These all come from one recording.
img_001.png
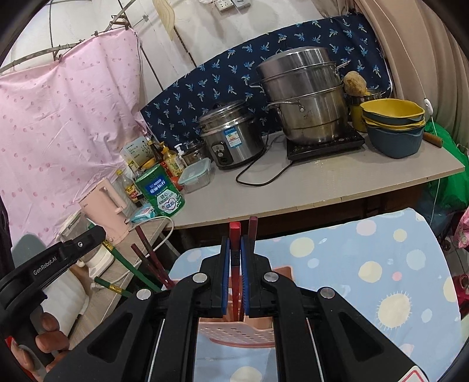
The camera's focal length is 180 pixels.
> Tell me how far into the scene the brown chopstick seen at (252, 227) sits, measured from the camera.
15.9 centimeters
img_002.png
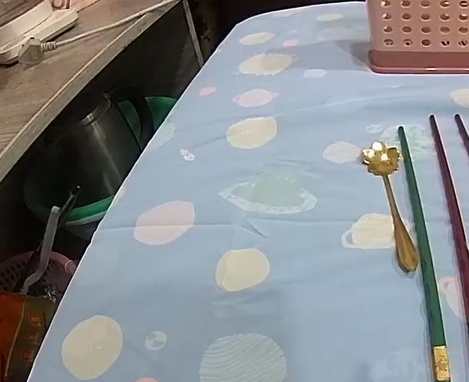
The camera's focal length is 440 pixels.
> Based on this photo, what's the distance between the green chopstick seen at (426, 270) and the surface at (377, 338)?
5.3 centimeters
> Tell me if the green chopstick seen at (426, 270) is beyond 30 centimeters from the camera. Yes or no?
no
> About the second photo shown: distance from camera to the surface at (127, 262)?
30.2 centimeters
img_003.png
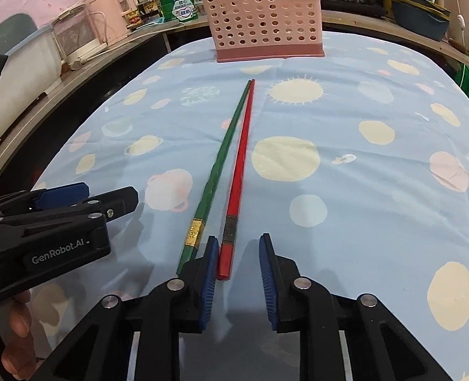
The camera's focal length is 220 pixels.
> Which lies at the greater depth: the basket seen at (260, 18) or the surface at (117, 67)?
the surface at (117, 67)
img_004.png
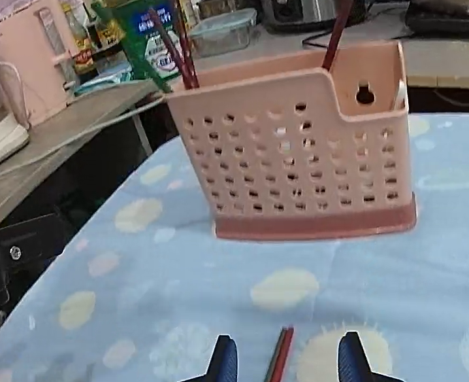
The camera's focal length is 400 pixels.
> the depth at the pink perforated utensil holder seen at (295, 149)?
30.0 centimeters
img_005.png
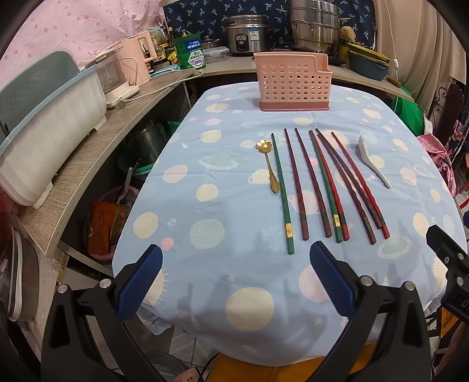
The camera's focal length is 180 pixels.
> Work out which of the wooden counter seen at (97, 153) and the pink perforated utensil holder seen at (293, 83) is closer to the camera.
the wooden counter
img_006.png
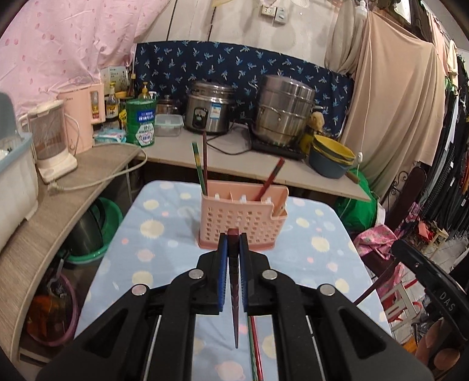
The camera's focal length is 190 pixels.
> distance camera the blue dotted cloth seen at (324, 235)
51.0 centimeters
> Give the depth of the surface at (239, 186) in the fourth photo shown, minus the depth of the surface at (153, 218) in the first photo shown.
-31.6 centimeters
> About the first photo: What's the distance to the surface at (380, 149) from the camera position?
42.2 centimeters
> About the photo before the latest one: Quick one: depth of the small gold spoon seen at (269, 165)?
29.3 centimeters
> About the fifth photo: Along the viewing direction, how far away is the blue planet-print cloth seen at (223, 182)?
28.2 centimeters
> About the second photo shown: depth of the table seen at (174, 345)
24.1 centimeters
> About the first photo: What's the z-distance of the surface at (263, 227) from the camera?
55.1 centimeters
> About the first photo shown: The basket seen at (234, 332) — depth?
17.7 centimeters
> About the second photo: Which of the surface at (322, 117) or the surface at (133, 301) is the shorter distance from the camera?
the surface at (133, 301)
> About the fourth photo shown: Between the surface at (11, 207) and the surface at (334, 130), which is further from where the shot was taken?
the surface at (11, 207)
